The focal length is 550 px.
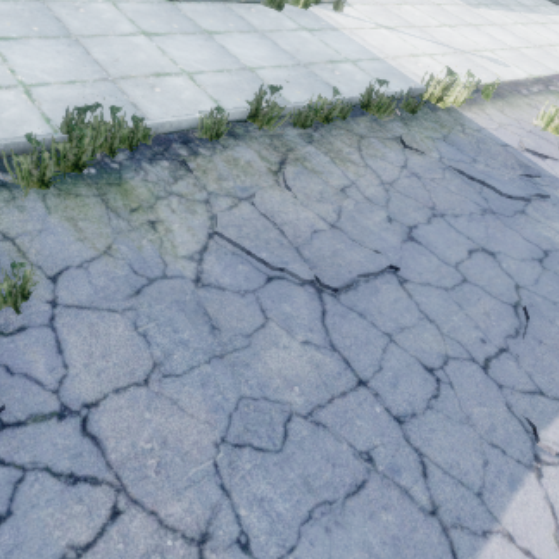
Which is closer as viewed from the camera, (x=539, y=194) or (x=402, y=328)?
(x=402, y=328)

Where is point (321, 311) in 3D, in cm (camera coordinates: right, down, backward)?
(29, 22, -436)

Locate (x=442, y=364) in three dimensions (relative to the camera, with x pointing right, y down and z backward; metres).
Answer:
(1.15, 0.60, -4.44)

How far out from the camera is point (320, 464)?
11.4 ft

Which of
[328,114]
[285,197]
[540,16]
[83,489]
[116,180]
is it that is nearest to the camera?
[83,489]

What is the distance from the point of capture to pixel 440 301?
16.3ft

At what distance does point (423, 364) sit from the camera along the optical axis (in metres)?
4.36

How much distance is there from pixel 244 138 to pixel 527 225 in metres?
3.17

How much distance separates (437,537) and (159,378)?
1786 millimetres

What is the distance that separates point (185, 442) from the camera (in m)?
3.23

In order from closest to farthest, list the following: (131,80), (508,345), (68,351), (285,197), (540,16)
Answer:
1. (68,351)
2. (508,345)
3. (285,197)
4. (131,80)
5. (540,16)

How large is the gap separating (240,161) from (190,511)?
10.8 ft

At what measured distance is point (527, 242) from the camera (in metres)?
6.13

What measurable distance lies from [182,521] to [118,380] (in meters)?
0.86

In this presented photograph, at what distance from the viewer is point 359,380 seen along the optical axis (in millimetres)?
4033

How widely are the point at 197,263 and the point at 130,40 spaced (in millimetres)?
3787

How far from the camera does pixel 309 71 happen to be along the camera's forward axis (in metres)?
7.46

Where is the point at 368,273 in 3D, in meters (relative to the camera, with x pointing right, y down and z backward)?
(0.69, -0.08, -4.73)

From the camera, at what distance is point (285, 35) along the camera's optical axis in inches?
320

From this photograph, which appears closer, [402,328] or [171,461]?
[171,461]

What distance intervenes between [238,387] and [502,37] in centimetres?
1110

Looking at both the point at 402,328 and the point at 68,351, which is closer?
the point at 68,351

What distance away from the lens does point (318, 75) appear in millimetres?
7466
